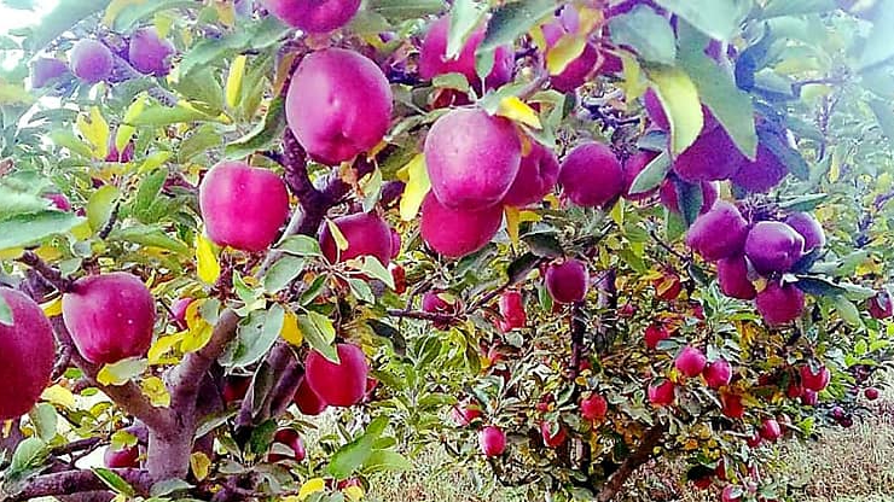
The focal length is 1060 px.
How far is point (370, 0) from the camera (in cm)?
75.6
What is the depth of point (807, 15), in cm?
74.8
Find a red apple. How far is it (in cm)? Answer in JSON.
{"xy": [109, 316], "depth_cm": 83.8}
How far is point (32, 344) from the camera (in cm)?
70.9
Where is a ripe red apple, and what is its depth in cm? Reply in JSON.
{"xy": [15, 360], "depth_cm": 70.1}
